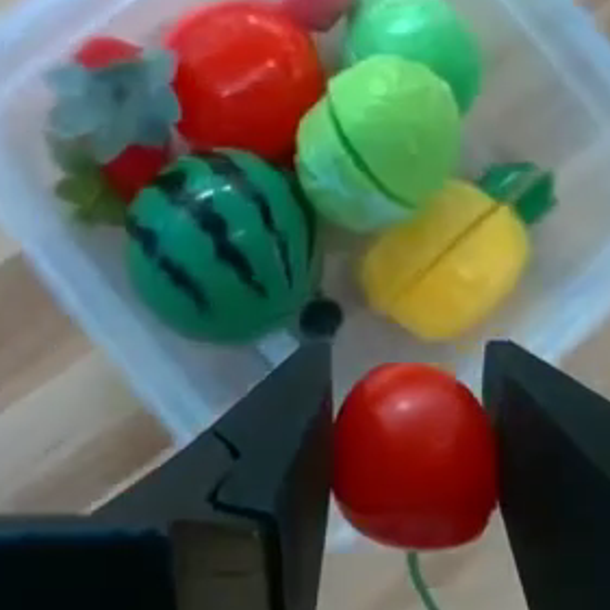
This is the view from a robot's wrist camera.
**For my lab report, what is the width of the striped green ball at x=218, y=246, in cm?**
6

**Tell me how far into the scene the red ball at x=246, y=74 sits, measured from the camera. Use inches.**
9

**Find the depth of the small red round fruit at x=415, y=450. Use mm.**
93

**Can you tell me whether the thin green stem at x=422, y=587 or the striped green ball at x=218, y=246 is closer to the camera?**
striped green ball

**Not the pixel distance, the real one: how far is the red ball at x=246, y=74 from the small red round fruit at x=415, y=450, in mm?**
155

